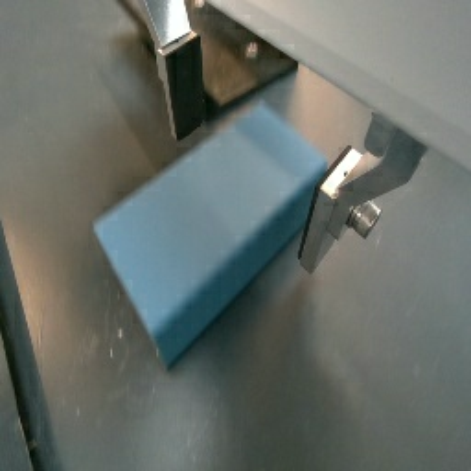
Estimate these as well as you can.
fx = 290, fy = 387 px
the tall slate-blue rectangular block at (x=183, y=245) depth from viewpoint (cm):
11.7
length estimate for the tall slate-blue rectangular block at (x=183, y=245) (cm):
9.8
